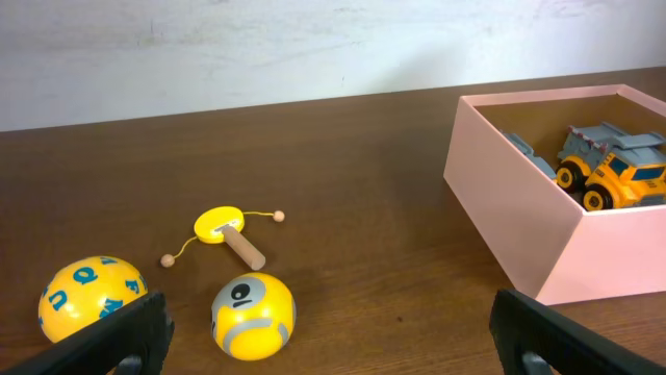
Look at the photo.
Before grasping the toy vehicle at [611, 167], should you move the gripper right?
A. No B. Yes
B
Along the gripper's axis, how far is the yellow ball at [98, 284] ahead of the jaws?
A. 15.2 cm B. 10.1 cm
B
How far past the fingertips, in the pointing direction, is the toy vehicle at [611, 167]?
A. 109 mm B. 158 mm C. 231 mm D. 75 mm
C
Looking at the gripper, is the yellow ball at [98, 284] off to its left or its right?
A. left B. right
A
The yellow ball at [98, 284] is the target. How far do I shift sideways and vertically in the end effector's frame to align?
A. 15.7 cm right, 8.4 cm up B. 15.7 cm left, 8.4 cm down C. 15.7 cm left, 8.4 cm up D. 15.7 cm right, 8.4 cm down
B
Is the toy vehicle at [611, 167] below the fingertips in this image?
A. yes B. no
B
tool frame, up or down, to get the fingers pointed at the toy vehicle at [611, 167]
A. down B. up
A
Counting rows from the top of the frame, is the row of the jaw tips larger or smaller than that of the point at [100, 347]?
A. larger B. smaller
B
